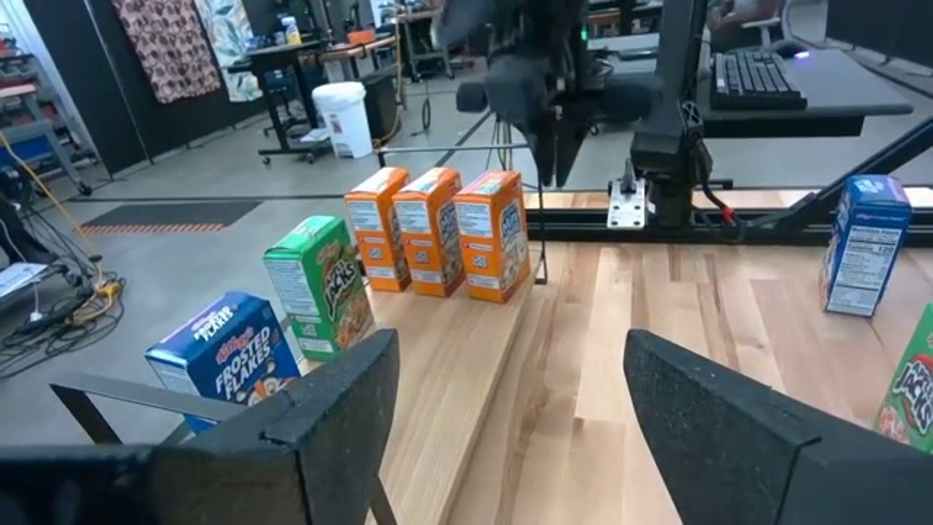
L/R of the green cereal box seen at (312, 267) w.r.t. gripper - Left
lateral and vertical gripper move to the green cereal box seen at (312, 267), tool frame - Left 14.8 centimetres, then down 8.4 centimetres
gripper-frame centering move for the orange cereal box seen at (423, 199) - Left 5.8 centimetres, then down 4.2 centimetres
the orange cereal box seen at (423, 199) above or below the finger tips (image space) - Above
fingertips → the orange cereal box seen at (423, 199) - 37.6 centimetres
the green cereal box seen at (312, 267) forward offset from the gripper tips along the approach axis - 28.6 centimetres
